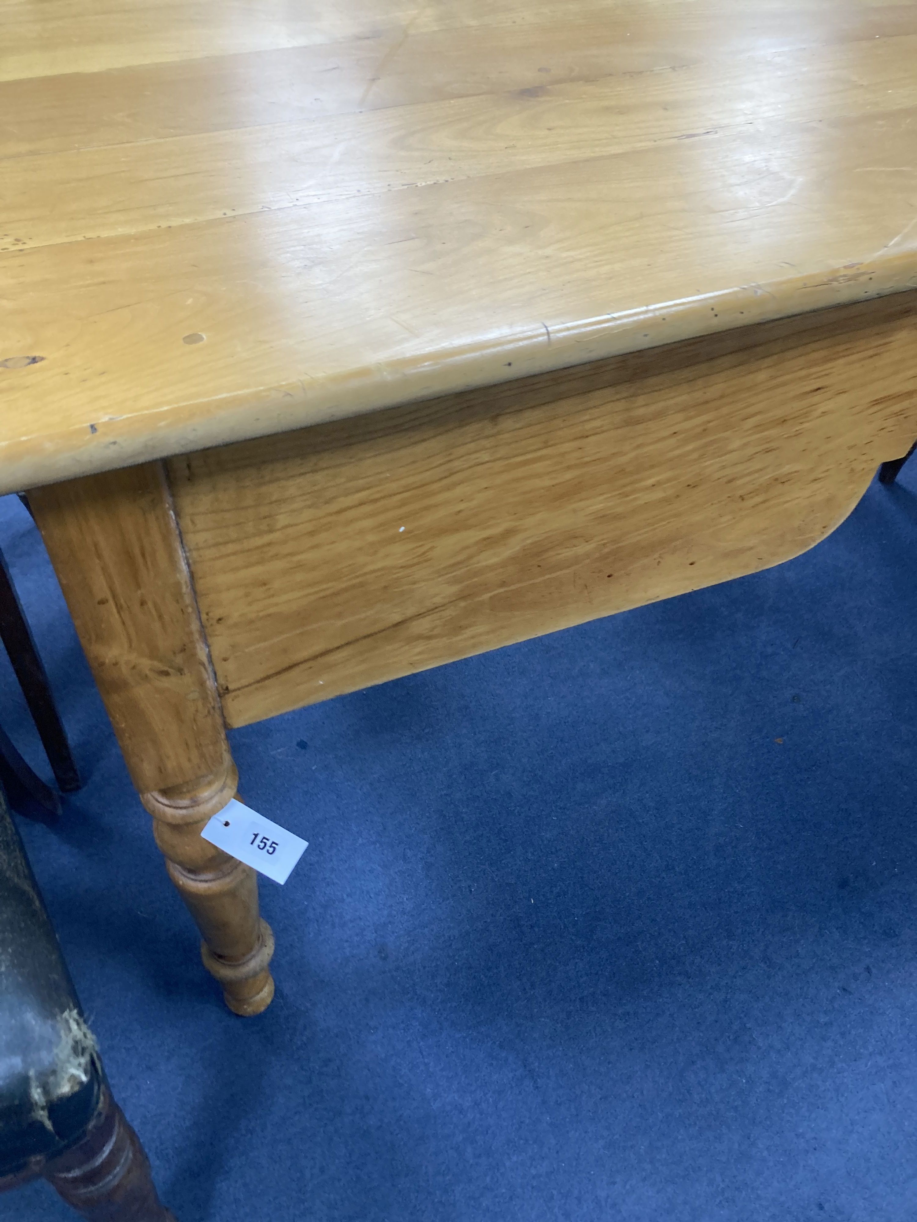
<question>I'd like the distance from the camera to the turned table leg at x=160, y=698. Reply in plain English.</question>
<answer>The depth is 113.8 cm.</answer>
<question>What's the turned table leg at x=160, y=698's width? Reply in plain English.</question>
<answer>Around 10.0 cm across.</answer>
